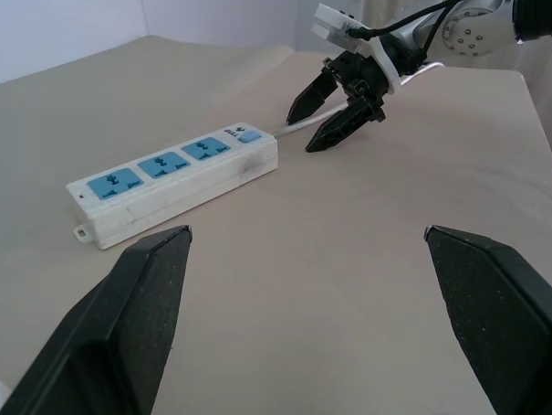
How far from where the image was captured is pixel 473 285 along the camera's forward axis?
80 millimetres

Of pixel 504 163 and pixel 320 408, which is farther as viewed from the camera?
pixel 504 163

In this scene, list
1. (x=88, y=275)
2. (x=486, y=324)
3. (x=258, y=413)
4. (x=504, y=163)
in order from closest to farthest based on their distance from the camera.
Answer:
(x=486, y=324) < (x=258, y=413) < (x=88, y=275) < (x=504, y=163)

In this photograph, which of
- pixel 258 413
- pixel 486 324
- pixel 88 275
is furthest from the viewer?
pixel 88 275

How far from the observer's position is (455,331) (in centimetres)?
8.6

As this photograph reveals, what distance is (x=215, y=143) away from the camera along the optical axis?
0.34 metres

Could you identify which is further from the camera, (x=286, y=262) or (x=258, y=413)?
(x=286, y=262)

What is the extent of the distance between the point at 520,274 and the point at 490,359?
1.9cm

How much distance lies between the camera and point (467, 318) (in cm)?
8.1

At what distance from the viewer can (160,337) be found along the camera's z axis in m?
0.07

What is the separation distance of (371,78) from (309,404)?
0.974 ft

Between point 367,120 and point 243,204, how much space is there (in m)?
0.16

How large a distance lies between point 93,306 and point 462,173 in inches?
14.02

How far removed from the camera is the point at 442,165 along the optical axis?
35.6 cm

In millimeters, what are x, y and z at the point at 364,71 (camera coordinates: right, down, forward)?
(87, -133, 354)

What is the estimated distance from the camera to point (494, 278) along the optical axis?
7.2 centimetres

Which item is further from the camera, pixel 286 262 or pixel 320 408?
pixel 286 262

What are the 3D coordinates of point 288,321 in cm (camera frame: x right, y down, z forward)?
(0.8, 6.7, 21.0)

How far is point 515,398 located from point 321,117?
15.83 inches

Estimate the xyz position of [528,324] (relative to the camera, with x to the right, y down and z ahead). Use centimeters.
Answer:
(4.4, 2.1, 6.2)

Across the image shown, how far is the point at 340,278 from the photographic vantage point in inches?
9.33

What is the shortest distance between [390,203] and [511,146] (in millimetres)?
186

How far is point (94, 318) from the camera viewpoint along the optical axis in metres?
0.06
